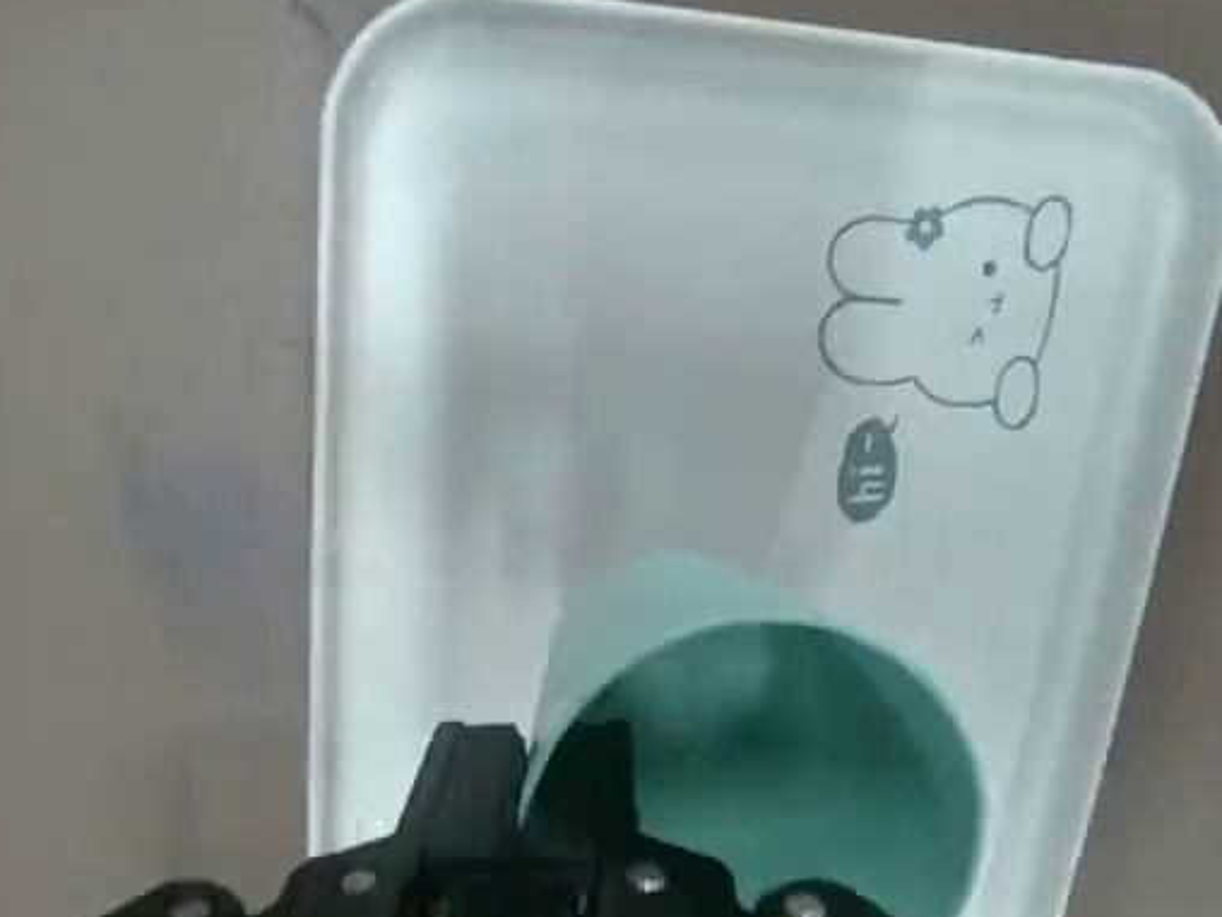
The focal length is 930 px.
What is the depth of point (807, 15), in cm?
21.8
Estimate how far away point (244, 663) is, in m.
0.244
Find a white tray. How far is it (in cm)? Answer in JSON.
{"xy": [604, 217], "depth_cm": 22.3}
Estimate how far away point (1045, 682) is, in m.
0.267
